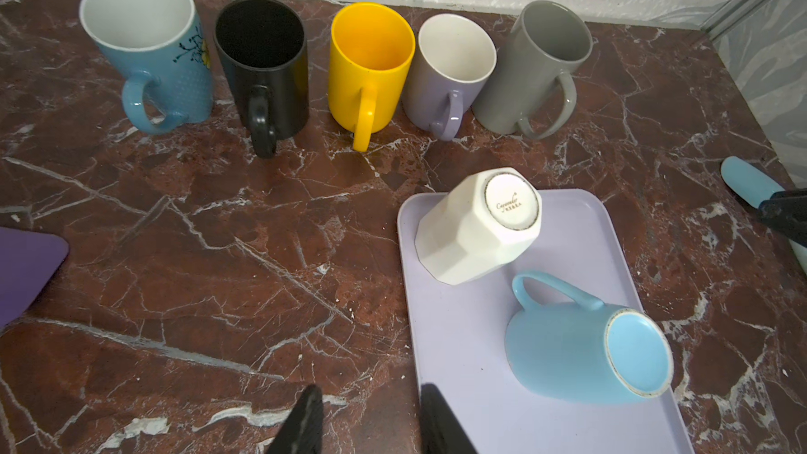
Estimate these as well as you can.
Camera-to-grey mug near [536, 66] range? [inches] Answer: Approx. 12.2 inches
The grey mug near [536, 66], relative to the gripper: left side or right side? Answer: Right
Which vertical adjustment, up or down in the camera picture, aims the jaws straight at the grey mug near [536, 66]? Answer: Up
